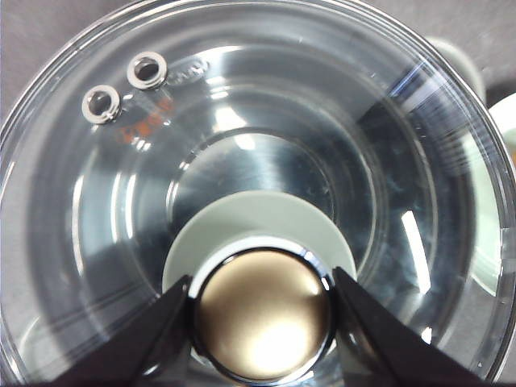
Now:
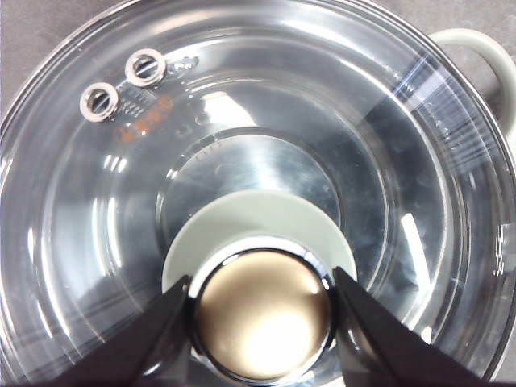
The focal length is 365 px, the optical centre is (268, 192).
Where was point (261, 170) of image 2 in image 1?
[262, 166]
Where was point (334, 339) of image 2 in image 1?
moved
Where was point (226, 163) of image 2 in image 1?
[231, 159]
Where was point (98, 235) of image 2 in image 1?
[119, 218]
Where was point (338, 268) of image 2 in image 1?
moved
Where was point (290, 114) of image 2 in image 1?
[287, 116]
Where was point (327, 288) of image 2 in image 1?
moved
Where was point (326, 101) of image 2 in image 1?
[319, 102]
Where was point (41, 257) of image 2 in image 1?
[73, 230]
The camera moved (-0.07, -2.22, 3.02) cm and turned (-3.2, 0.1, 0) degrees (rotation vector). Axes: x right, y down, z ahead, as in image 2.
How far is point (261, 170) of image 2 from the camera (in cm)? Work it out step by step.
Match in image 1: (262, 166)
Lens distortion: small
With the camera's turn undone = (262, 166) rotated by (3.2, -0.1, 0) degrees = (261, 145)
Shift in y = 145 - 170 = -25 px
Pixels from centre = 145 - 192 = -47 px
Depth = (focal length * move down - pixels from centre * move ahead) / shift = (365 * (-2.22) - (-47) * 3.02) / (-25) = (-810.3 - (-141.94)) / (-25) = -668.36 / (-25) = 26.7 cm
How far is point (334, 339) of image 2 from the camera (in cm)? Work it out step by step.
Match in image 1: it moved, so can't triangulate
Depth ≈ 11.8 cm
